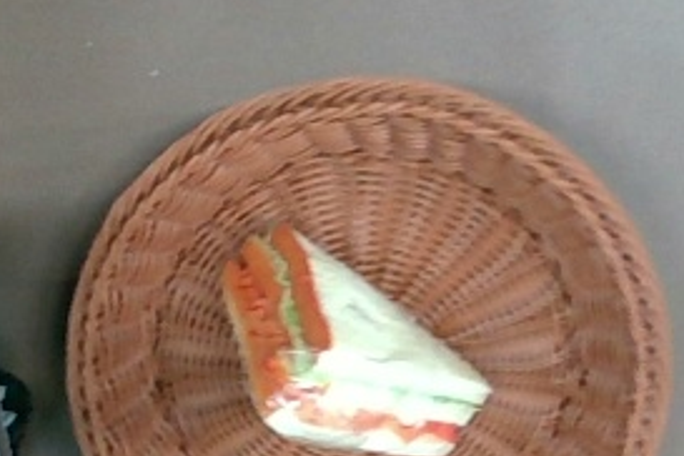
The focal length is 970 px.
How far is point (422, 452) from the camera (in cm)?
47.9
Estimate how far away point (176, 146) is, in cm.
45.1
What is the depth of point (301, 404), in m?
0.401
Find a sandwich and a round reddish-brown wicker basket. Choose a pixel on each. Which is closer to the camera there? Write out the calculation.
Sandwich: at (349, 372), depth ≈ 39.7 cm
Round reddish-brown wicker basket: at (437, 191), depth ≈ 48.7 cm
Depths: 39.7 < 48.7
Answer: sandwich
